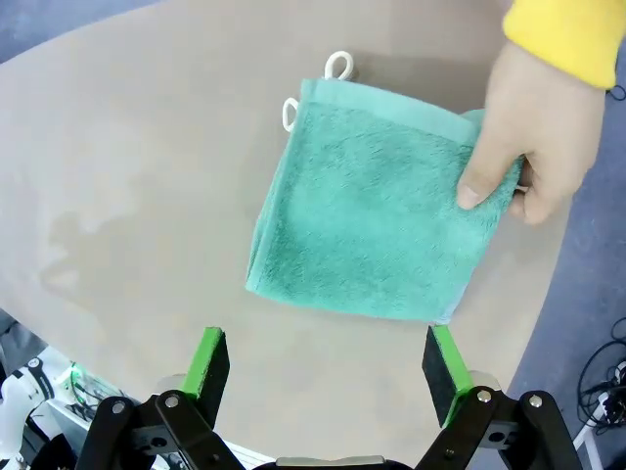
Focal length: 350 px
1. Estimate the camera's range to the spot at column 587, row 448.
104 centimeters
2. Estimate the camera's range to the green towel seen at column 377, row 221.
26 centimeters
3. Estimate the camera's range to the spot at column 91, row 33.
35 centimeters
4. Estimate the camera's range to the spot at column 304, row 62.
29 centimeters
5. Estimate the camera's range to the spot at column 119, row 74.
36 centimeters
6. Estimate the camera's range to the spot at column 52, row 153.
43 centimeters
